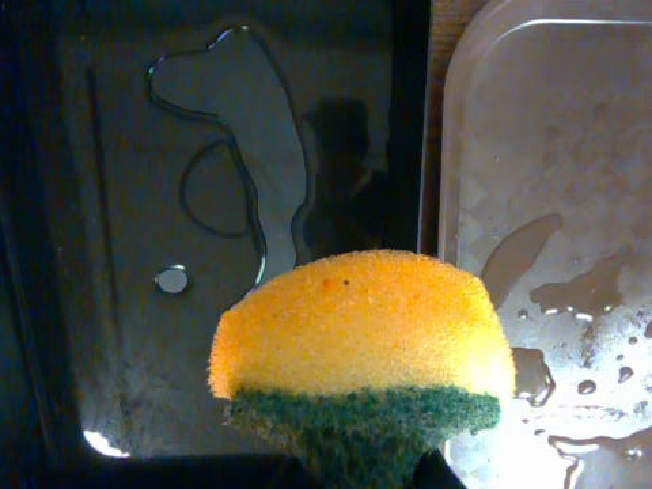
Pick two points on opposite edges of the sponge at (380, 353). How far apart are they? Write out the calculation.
True span ~ 4.8 cm
Edge pixels: (259, 434), (482, 286)
Span in pixels = sqrt((482 - 259)**2 + (434 - 286)**2) = 268 px
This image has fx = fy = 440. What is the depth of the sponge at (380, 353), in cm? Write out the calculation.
Distance = focal length * true span / span in pixels = 440 * 4.8 / 268 = 7.9 cm
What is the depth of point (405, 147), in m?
0.200
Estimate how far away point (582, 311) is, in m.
0.229
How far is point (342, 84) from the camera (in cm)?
19.1
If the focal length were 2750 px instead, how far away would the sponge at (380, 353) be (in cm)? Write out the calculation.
Distance = focal length * true span / span in pixels = 2750 * 4.8 / 268 = 49.3 cm
